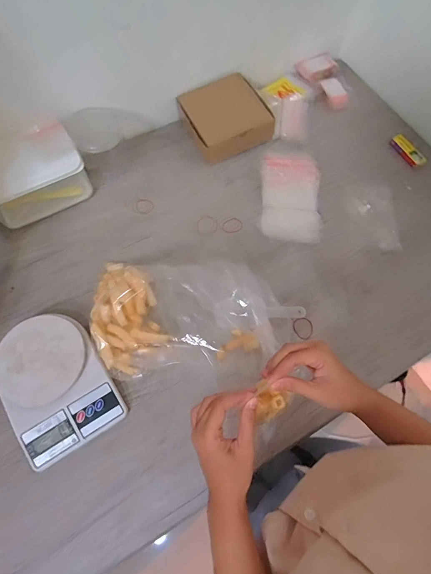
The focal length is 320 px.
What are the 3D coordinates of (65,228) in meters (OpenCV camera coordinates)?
(-0.292, -0.115, 0.617)

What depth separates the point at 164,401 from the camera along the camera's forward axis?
1.694 ft

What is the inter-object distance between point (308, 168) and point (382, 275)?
0.26m

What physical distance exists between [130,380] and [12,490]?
21.6cm

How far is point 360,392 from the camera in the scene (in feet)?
1.13

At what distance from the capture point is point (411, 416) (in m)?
0.36

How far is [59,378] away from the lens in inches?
18.98

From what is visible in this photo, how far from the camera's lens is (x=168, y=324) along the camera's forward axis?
0.54m

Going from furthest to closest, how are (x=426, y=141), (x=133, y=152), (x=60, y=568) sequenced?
(x=426, y=141), (x=133, y=152), (x=60, y=568)

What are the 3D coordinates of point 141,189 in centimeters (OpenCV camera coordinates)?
(-15.1, -20.0, 65.0)

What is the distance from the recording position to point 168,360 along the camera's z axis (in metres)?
0.53

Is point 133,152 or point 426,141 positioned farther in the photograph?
point 426,141

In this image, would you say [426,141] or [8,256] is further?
[426,141]

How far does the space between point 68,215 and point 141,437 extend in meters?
0.44

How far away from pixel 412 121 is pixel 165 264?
0.66 m

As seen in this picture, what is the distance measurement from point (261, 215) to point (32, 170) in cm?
42.6

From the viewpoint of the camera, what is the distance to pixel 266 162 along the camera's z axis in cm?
66.4

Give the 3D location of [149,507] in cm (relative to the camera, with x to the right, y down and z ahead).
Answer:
(-9.8, 32.8, 47.1)

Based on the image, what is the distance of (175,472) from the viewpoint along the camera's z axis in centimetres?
49.0

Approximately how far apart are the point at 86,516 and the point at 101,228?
1.577ft

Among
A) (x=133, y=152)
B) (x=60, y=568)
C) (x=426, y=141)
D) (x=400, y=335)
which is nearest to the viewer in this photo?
(x=60, y=568)

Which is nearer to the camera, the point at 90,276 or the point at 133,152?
the point at 90,276

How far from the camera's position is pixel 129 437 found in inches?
19.58
